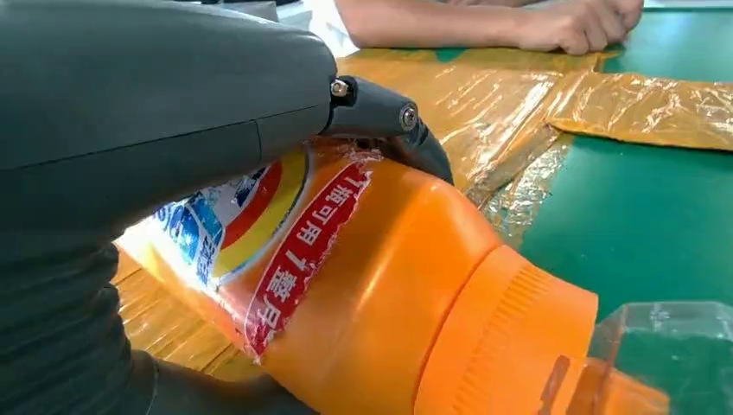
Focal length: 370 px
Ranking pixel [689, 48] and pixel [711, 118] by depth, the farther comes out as pixel [689, 48].
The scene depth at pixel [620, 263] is 16 cm.
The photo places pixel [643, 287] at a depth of 15 cm.
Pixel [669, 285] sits 15 cm from the camera.
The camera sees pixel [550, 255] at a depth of 17 cm.
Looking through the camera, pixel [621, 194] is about 20 cm away.
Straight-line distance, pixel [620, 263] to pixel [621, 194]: 5 cm.
